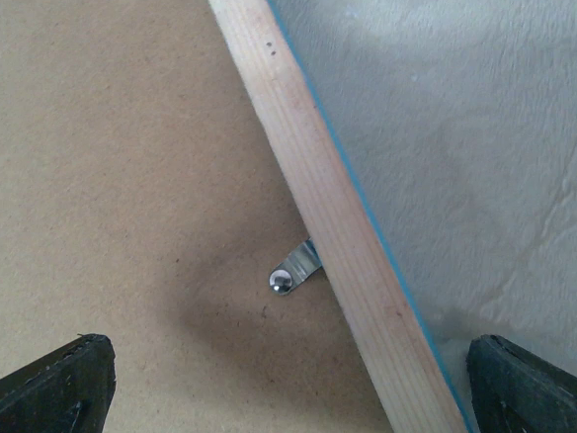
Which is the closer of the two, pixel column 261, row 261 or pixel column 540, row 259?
pixel column 540, row 259
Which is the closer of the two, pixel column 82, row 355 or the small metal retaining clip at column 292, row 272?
pixel column 82, row 355
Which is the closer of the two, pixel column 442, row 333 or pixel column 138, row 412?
pixel column 442, row 333
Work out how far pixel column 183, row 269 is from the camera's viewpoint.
around 0.122m
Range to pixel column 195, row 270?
around 0.121m
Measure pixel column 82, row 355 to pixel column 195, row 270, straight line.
around 0.044m
